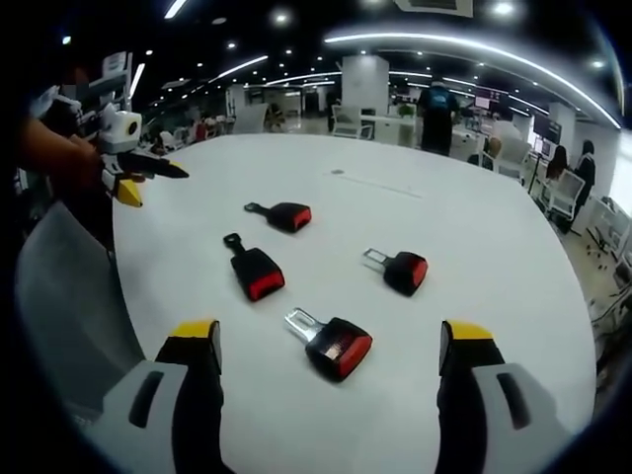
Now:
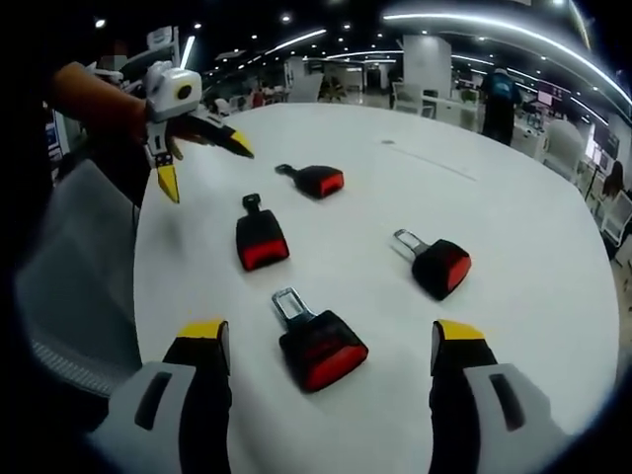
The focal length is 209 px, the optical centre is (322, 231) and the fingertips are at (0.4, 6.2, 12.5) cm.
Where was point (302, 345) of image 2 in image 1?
[325, 345]
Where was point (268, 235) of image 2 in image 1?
[265, 270]
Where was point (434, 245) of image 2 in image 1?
[397, 257]
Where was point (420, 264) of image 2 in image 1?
[389, 272]
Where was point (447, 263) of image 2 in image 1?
[410, 268]
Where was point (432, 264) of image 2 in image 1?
[399, 271]
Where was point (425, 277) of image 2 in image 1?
[395, 282]
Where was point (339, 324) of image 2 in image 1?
[348, 325]
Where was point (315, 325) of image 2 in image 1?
[330, 329]
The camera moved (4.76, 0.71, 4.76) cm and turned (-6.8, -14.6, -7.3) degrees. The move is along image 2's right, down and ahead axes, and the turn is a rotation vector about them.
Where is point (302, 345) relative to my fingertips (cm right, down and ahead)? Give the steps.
Same point in image 1: (325, 345)
Lens distortion: noticeable, but triangulation still works here
With the camera's turn undone = (325, 345) rotated by (6.8, 14.6, 7.3) degrees = (365, 320)
Shift in x = 365 - 302 = 63 px
Pixels from centre = 365 - 322 = 43 px
Depth = (focal length * move right - pixels from centre * move ahead) / shift = (209 * 4.76 - 43 * 4.76) / 63 = (994.84 - 204.68) / 63 = 790.16 / 63 = 12.5 cm
Right of the camera ~ -1.3 cm
Down from the camera ~ 7.6 cm
Offset = (right, down, depth) - fingertips = (-1.3, 7.6, 12.5) - (0.4, 6.2, 12.5) = (-1.7, 1.4, 0.0) cm
Between the fingers? maybe
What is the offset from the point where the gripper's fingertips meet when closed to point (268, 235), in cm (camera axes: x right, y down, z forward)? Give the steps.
Same point in image 1: (265, 270)
Lens distortion: small
With the camera's turn undone = (265, 270) rotated by (6.8, 14.6, 7.3) degrees = (317, 240)
Shift in x = 317 - 268 = 49 px
Pixels from centre = 317 - 322 = -5 px
Depth = (focal length * move right - pixels from centre * move ahead) / shift = (209 * 4.76 - (-5) * 4.76) / 49 = (994.84 - (-23.8)) / 49 = 1018.64 / 49 = 20.8 cm
Right of the camera = (x - centre x) * depth / focal length = (268 - 322) * 20.8 / 209 = -5.4 cm
Down from the camera = (y - centre y) * depth / focal length = (235 - 231) * 20.8 / 209 = 0.4 cm
Offset = (right, down, depth) - fingertips = (-5.4, 0.4, 20.8) - (0.4, 6.2, 12.5) = (-5.8, -5.8, 8.3) cm
Between the fingers? no
